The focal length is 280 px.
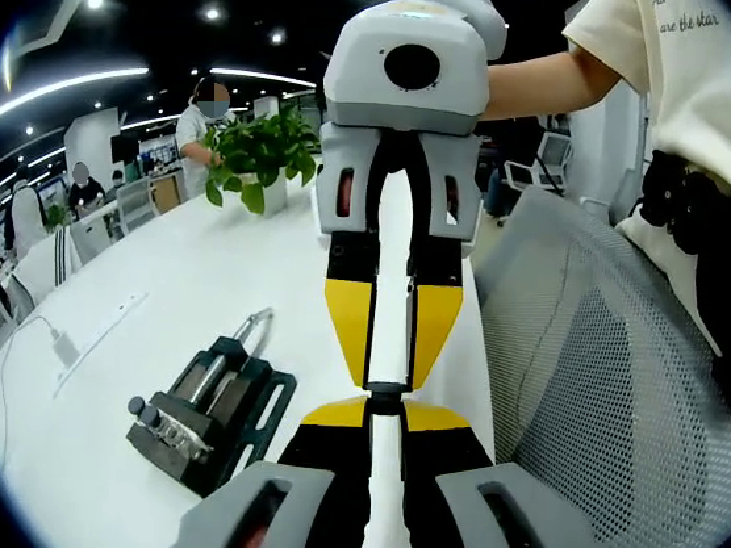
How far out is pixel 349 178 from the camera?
0.13 m

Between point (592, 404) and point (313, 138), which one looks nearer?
point (592, 404)

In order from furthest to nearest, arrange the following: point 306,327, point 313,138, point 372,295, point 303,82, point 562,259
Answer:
point 303,82 > point 313,138 > point 306,327 > point 562,259 > point 372,295

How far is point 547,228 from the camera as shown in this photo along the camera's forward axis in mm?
268

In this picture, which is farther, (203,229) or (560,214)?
(203,229)

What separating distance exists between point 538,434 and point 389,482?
12.7 cm

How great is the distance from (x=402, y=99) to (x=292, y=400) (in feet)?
0.79

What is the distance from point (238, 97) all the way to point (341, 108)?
19.844 feet

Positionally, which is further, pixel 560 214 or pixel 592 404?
pixel 560 214

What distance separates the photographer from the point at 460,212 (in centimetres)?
11.9

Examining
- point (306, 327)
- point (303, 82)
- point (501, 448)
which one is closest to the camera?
point (501, 448)

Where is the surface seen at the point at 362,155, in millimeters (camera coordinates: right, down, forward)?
(-2, -57, 125)

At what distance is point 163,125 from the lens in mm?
4017

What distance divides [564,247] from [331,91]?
26.2 cm

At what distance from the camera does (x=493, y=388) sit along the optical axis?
239 millimetres

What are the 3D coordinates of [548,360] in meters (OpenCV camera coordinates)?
(0.163, 0.077, 0.201)

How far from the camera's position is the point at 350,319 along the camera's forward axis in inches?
4.44

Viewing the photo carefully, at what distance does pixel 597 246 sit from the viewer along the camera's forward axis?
0.19m

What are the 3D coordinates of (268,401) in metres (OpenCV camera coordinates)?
(-0.089, 0.115, 0.224)

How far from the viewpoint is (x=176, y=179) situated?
3.54m

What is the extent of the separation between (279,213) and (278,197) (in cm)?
4.3

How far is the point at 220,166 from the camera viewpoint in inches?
24.58

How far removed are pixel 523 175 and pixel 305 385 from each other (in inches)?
91.53
